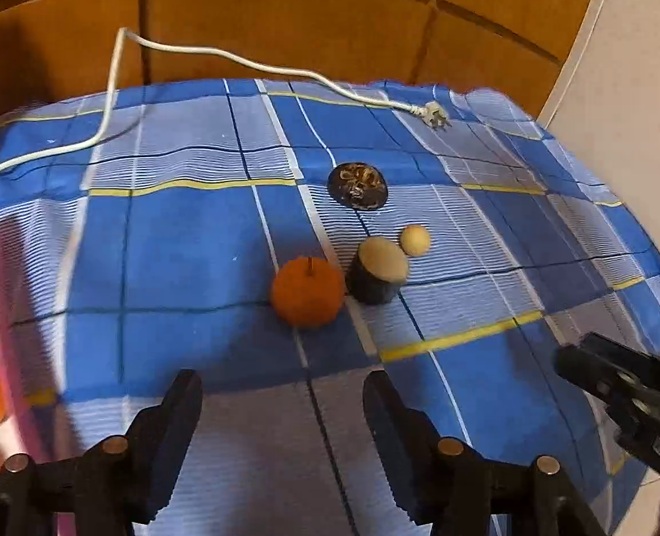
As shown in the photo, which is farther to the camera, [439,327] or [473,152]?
[473,152]

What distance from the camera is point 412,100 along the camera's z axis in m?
0.457

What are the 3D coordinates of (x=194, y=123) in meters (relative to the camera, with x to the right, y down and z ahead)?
(-0.125, -0.141, 0.298)

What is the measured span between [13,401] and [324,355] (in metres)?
0.160

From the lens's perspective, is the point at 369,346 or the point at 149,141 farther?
the point at 149,141

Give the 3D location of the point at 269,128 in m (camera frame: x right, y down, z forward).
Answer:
(-0.055, -0.135, 0.316)

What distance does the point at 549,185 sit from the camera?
42.6cm

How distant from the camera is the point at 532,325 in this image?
0.245 metres

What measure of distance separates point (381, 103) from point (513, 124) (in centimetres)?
30.4

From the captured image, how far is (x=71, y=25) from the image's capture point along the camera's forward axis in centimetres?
24.8

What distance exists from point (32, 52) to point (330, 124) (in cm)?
37.8

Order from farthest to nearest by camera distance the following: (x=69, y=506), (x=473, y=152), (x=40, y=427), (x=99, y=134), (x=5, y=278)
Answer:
(x=473, y=152) → (x=99, y=134) → (x=5, y=278) → (x=40, y=427) → (x=69, y=506)

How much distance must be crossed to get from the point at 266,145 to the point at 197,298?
0.559 ft

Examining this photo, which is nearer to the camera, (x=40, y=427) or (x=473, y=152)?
(x=40, y=427)

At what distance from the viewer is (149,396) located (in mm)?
141

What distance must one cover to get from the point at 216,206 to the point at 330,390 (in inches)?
5.83

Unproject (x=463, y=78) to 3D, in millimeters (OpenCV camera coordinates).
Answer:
(241, -326, 515)

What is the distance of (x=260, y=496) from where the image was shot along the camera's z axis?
129 mm

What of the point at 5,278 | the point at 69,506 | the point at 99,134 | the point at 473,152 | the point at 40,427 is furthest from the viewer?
the point at 473,152

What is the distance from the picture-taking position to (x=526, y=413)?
191 millimetres

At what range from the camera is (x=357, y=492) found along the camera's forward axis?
141 mm

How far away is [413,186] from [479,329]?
0.491 ft

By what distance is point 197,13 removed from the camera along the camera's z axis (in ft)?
1.032
